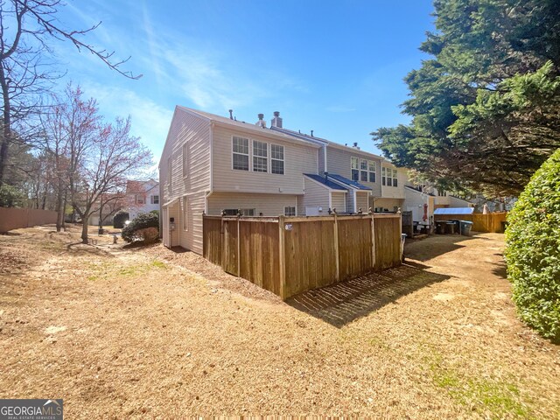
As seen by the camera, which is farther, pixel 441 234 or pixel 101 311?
pixel 441 234

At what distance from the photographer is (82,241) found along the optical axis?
1659 cm

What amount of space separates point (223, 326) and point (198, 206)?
27.5 ft

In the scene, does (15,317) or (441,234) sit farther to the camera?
(441,234)

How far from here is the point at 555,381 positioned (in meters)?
2.87

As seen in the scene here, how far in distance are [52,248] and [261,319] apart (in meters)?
13.8

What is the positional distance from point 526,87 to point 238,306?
820 cm

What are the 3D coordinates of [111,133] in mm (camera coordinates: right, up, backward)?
(-13696, 6225, -19188)

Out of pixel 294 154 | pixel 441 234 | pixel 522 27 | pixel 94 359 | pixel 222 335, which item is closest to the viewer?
pixel 94 359

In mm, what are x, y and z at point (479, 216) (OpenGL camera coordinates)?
(18031, -592, -21281)

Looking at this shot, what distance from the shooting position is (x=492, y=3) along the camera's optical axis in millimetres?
6238

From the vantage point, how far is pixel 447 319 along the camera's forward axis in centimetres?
464

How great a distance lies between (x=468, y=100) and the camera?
313 inches

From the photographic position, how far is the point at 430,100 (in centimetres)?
818

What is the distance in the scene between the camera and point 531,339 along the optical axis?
3.78 metres

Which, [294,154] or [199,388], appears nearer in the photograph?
[199,388]

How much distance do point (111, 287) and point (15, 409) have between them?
473cm

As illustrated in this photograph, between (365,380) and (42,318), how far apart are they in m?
5.88

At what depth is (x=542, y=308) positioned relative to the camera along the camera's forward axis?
3744 millimetres

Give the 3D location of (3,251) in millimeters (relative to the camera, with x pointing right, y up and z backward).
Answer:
(-10617, -1593, -9047)

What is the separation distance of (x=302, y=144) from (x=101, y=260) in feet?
39.4

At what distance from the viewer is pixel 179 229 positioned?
14078 mm

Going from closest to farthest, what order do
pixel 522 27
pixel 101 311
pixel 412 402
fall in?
pixel 412 402, pixel 101 311, pixel 522 27
